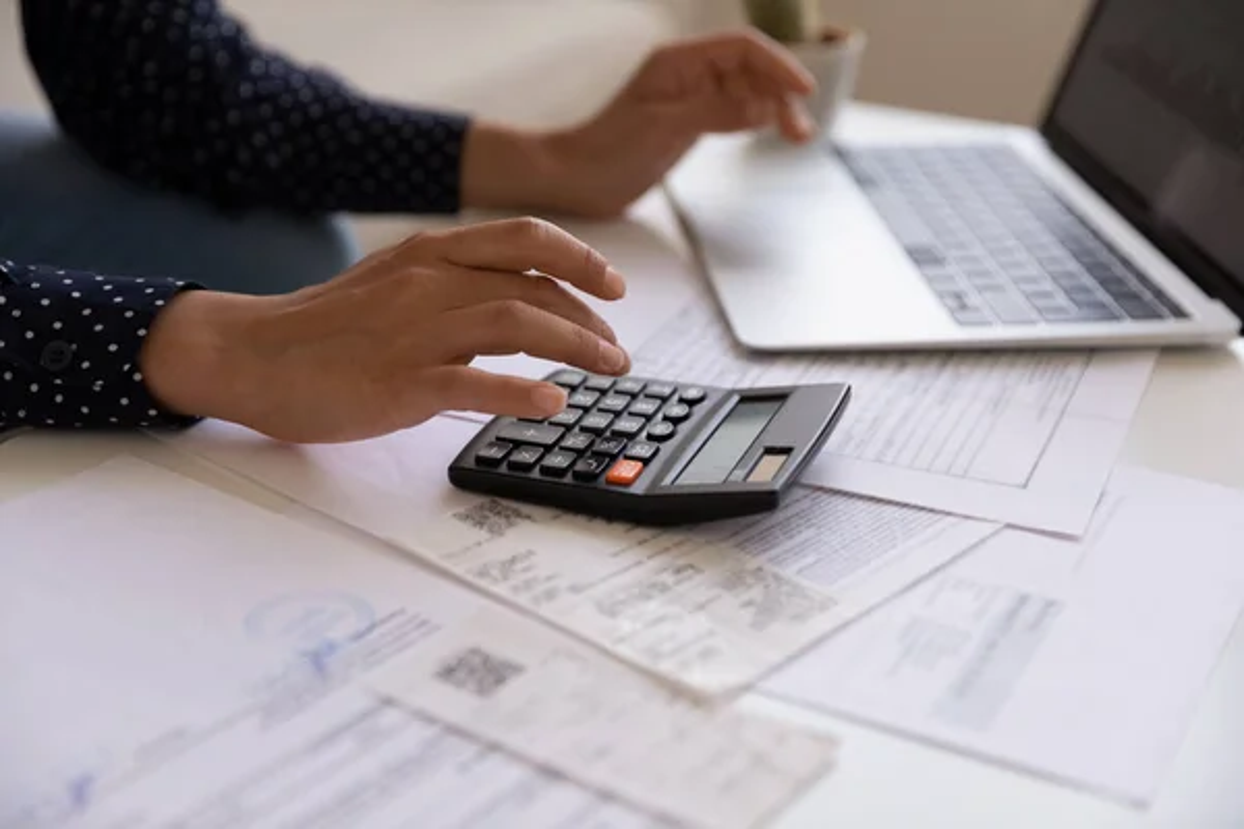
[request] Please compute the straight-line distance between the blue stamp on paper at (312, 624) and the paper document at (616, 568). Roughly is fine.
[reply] 10 centimeters
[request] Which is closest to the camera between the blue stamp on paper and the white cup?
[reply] the blue stamp on paper
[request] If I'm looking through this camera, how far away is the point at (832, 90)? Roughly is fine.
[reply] 104 centimeters
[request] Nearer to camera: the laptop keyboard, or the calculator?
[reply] the calculator
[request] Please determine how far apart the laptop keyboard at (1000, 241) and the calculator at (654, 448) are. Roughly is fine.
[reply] 26 centimeters
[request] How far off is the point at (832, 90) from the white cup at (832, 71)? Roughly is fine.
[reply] 1 centimeter
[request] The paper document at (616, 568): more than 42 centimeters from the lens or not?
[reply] yes
